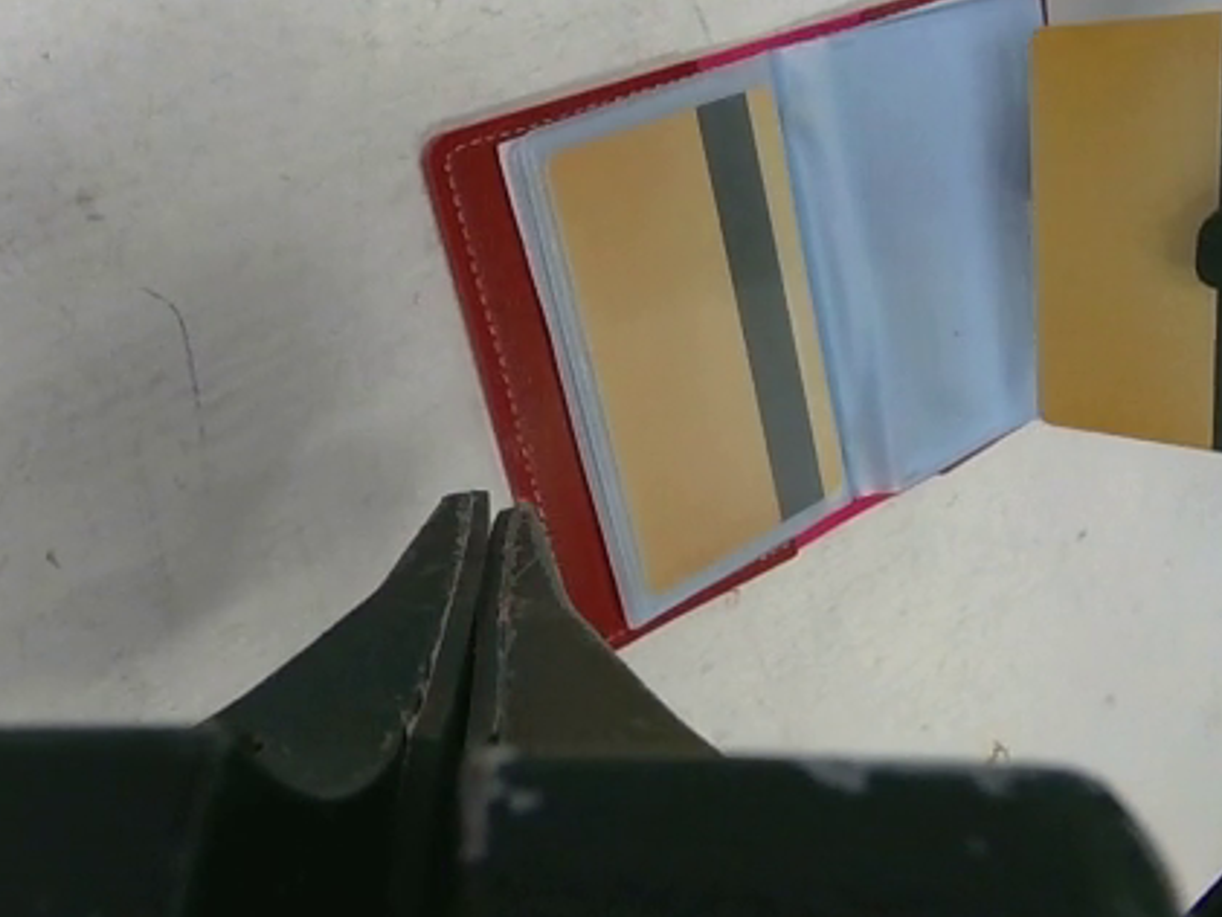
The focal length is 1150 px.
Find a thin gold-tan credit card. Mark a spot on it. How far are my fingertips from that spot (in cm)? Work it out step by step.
Where the fingertips would meet: at (489, 530), depth ≈ 14.9 cm
Thin gold-tan credit card: at (1162, 117), depth ≈ 21.1 cm
Ahead = object depth - fingertip depth = 21.1 - 14.9 = 6.2 cm
Right of the fingertips ≈ 12.3 cm
Down from the fingertips ≈ -7.0 cm
Distance = sqrt(ahead^2 + right^2 + down^2) = sqrt(6.2^2 + 12.3^2 + (-7.0)^2) = 15.5 cm
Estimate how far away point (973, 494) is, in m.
0.274
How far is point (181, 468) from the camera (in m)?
0.181
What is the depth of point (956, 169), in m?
0.246
